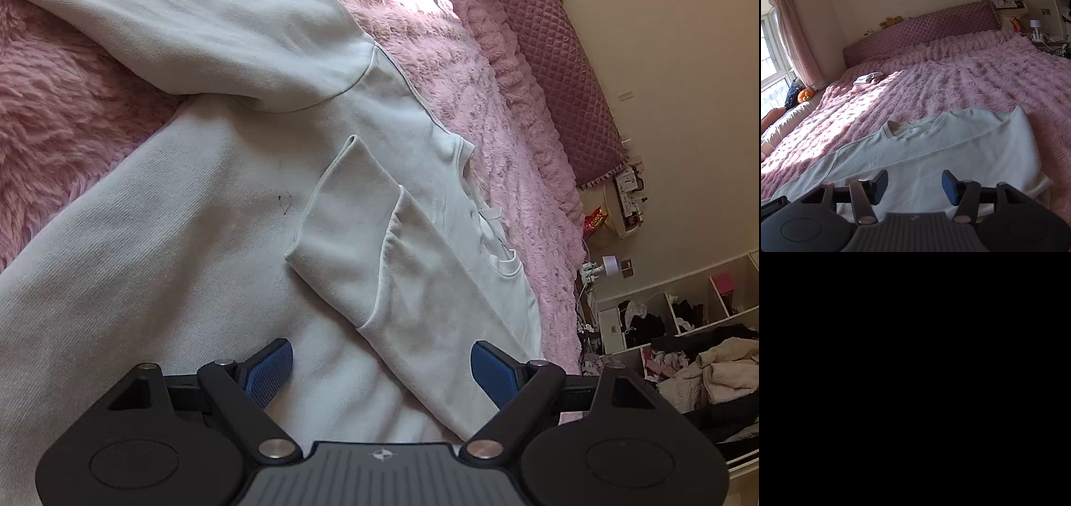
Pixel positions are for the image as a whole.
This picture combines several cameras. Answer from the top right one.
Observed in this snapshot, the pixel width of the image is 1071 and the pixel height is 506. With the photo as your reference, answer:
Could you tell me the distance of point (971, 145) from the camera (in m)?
0.287

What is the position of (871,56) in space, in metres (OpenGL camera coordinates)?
(-0.570, 0.902, -1.933)

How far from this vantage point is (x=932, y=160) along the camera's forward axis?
298mm

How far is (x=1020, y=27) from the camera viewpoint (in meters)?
1.183

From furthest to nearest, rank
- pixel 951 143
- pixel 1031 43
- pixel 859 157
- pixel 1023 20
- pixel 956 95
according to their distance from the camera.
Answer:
pixel 1023 20, pixel 1031 43, pixel 956 95, pixel 859 157, pixel 951 143

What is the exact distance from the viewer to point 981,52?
42.94 inches

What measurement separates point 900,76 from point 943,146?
0.949m

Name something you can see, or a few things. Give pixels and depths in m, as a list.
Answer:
- quilted headboard (922, 29): 1.663 m
- pink bedspread (982, 79): 0.527 m
- sweatshirt (938, 149): 0.318 m

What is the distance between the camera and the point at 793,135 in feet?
3.054

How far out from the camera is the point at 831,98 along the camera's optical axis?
1374 mm

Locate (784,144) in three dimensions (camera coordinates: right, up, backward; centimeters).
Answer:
(-89.9, -11.0, -84.0)

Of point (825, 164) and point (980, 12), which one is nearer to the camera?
point (825, 164)

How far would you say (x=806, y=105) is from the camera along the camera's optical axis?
1.342 meters

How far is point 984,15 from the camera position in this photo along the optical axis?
54.28 inches

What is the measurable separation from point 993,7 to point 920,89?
1.564m

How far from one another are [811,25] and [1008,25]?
7.471 ft

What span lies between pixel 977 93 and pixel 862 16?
2269 millimetres

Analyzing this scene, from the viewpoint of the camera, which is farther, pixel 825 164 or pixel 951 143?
pixel 825 164
